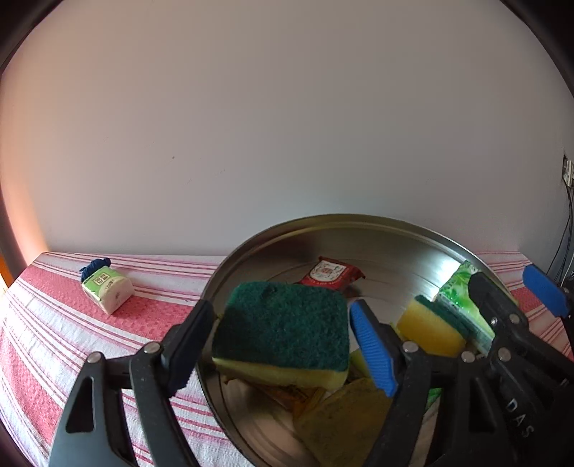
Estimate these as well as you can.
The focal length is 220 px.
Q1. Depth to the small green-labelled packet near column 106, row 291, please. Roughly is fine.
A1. about 18 cm

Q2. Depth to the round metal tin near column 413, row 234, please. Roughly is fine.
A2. about 22 cm

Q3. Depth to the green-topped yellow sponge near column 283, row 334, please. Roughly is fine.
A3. about 10 cm

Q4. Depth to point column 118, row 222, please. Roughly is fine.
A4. about 28 cm

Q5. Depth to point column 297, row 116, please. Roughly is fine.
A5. about 21 cm

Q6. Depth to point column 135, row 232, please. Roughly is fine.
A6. about 29 cm

